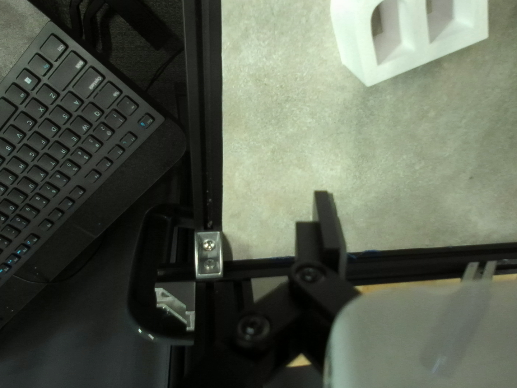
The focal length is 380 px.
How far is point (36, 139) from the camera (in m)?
0.383
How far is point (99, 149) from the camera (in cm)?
39.7
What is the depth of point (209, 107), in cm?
22.8
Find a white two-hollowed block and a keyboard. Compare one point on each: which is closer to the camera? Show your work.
White two-hollowed block: at (395, 37), depth ≈ 19.7 cm
Keyboard: at (65, 120), depth ≈ 37.6 cm
Comparison: 19.7 < 37.6
Answer: white two-hollowed block
